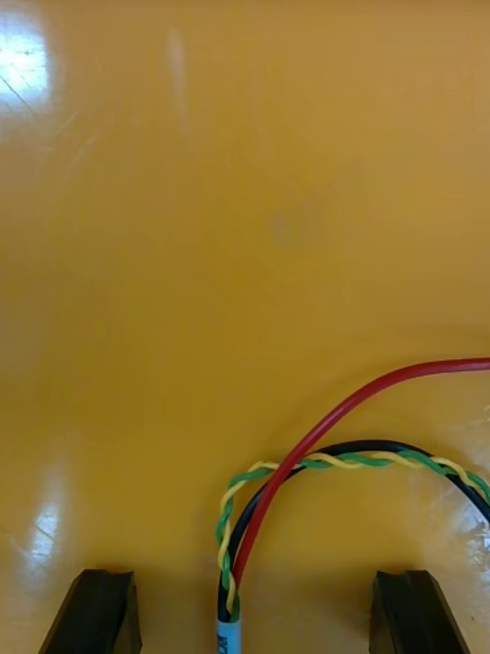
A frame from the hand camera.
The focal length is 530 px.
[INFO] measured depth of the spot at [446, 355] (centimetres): 8.8
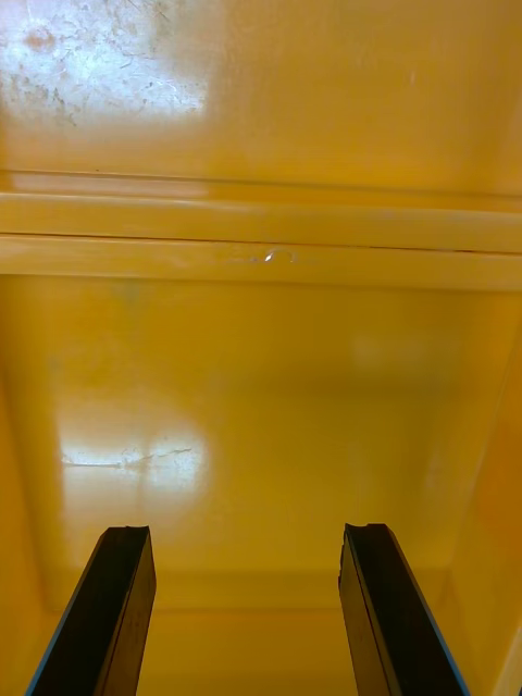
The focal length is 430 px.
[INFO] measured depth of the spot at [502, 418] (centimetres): 26.3
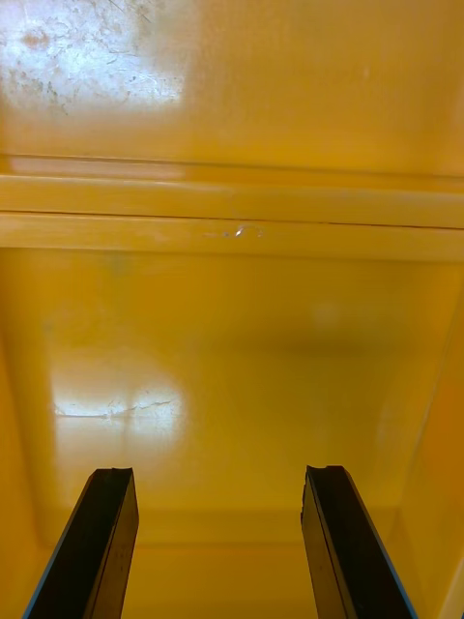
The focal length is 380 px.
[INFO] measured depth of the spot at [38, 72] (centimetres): 19.4
